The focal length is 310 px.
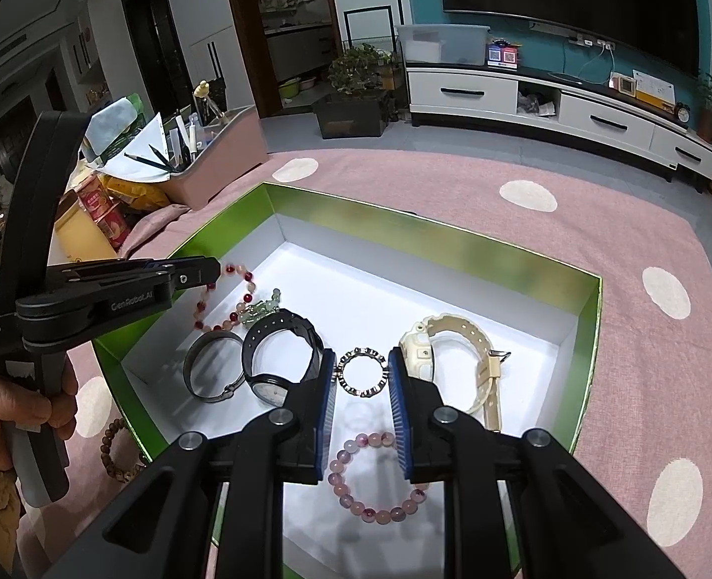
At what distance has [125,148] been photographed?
0.415 meters

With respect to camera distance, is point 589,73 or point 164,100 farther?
point 164,100

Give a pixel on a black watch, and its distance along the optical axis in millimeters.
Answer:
(280, 350), 224 millimeters

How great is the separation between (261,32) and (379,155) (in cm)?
259.0

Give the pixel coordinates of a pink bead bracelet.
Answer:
(376, 480)

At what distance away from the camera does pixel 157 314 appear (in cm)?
21.1

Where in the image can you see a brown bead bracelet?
(114, 448)

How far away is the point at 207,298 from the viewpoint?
0.251 metres

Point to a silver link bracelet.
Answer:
(363,371)

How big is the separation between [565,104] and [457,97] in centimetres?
59.6

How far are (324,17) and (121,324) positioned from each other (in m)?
4.181

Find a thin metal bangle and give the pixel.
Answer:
[212,371]

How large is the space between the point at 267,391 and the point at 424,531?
0.413ft

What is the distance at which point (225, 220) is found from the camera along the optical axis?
0.240m

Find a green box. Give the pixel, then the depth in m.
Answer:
(418,235), 0.196 m

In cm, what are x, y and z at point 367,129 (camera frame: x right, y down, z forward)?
(6.2, -89.0, 154.3)

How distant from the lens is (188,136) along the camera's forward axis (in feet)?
1.250

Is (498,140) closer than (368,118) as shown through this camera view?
Yes

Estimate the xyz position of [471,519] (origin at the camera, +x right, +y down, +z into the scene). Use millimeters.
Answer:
(22, 45, 44)

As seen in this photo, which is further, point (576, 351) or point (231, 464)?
point (576, 351)

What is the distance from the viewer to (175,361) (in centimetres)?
22.7

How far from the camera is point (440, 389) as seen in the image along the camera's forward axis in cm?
18.4

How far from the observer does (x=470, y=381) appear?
0.602ft
